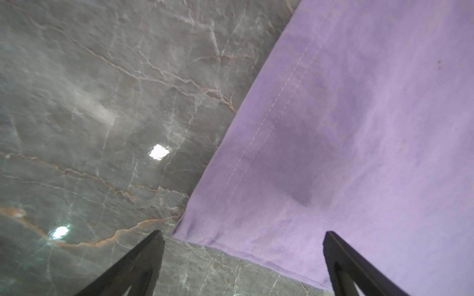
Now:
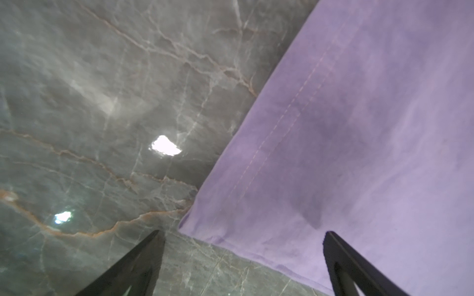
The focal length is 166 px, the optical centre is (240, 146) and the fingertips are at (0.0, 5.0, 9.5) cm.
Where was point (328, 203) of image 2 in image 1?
[308, 203]
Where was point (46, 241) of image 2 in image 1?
[52, 252]
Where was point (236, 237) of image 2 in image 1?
[226, 238]
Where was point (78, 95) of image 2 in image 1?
[79, 120]
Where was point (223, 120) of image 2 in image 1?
[208, 135]
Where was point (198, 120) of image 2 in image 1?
[186, 135]
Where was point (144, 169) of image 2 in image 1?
[140, 181]
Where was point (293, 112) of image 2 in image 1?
[268, 125]
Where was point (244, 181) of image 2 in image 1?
[230, 186]
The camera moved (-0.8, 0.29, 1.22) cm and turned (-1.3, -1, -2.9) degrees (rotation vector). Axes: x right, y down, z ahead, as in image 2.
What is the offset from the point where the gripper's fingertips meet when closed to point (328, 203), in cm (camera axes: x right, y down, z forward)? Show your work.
In image 1: (308, 203)
Lens distortion: small
With the camera's turn undone = (308, 203) rotated by (1.3, 1, 2.9) degrees = (308, 203)
Parallax in x = 308 − 328 = -20 px
Pixels from centre = 308 − 240 = 68 px
Depth = (focal length × move right − pixels from centre × move ahead) / parallax = (166 × (-0.8) − 68 × 1.22) / (-20) = (-132.8 − 82.96) / (-20) = -215.76 / (-20) = 10.8 cm
Right of the camera ≈ 5.7 cm
Down from the camera ≈ 3.5 cm
Offset = (right, down, depth) − fingertips = (5.7, 3.5, 10.8) − (0.0, 5.0, 9.5) = (5.7, -1.5, 1.3) cm
Would closing now pinch that exact spot? no
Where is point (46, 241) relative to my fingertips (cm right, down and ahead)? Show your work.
In image 1: (52, 252)
Lens distortion: small
With the camera's turn undone = (52, 252) rotated by (1.3, 1, 2.9) degrees = (56, 236)
Parallax in x = 56 − 46 = 10 px
Pixels from centre = 56 − 240 = -184 px
Depth = (focal length × move right − pixels from centre × move ahead) / parallax = (166 × (-0.8) − (-184) × 1.22) / 10 = (-132.8 − (-224.48)) / 10 = 91.68 / 10 = 9.2 cm
Right of the camera ≈ -10.8 cm
Down from the camera ≈ 5.0 cm
Offset = (right, down, depth) − fingertips = (-10.8, 5.0, 9.2) − (0.0, 5.0, 9.5) = (-10.8, 0.0, -0.3) cm
Would closing now pinch that exact spot? no
